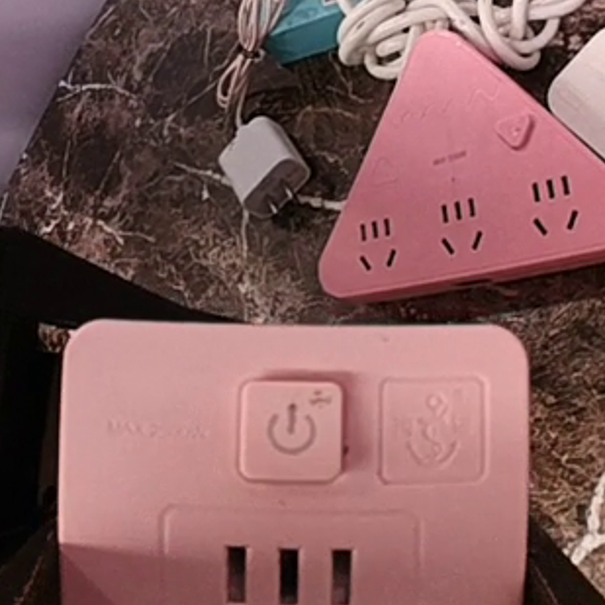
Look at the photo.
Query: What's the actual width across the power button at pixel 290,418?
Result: 1.2 centimeters.
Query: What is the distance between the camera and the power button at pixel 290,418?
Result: 7.5 centimeters.
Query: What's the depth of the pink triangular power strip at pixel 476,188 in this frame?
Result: 27.4 centimeters.
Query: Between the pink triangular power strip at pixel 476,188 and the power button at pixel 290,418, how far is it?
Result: 21.6 centimeters.
